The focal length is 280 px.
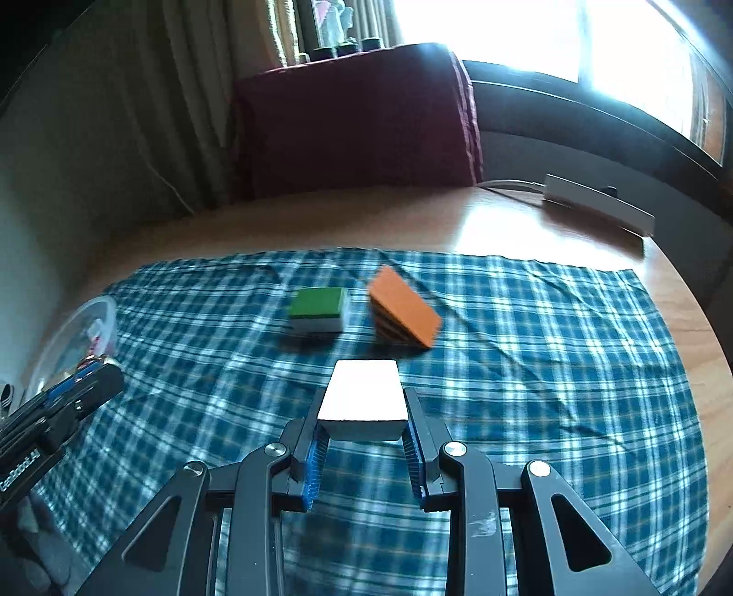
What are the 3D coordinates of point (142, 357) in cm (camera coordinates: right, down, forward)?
(-22.0, 3.6, 20.9)

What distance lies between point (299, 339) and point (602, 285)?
28.6 centimetres

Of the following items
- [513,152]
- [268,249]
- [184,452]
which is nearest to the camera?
[184,452]

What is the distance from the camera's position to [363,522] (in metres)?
0.118

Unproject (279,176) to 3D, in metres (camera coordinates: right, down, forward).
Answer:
(-0.169, -0.274, 0.464)

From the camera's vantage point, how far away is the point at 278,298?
0.237 metres

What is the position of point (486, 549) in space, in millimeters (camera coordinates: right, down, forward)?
(25, 48, 41)

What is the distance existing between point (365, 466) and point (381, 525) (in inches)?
1.37

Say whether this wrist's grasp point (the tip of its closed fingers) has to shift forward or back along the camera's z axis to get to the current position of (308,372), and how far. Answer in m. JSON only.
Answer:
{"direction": "forward", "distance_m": 0.053}

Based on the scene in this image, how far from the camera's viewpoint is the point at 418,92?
0.303 metres

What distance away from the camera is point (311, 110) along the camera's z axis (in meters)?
0.364

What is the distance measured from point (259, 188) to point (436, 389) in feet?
1.735

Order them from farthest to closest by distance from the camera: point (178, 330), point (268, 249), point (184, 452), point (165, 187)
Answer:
point (165, 187) > point (268, 249) > point (178, 330) > point (184, 452)

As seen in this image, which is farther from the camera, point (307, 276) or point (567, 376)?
point (307, 276)

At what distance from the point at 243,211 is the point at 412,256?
30.1cm

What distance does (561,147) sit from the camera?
0.419 m

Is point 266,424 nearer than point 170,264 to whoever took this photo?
Yes

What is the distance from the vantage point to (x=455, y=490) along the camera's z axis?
0.066 meters

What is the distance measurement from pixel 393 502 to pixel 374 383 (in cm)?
7.0

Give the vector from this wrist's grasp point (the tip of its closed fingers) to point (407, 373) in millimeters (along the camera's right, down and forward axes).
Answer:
(23, -4, 44)

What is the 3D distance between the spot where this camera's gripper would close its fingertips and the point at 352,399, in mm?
26

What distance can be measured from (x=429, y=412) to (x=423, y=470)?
0.279ft

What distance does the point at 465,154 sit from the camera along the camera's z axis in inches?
13.66

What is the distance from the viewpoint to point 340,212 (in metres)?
0.340

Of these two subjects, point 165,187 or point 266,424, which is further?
point 165,187

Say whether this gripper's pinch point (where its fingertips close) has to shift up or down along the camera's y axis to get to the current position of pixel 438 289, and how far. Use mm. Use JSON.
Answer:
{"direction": "up", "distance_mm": 62}

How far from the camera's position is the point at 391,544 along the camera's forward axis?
0.108 meters
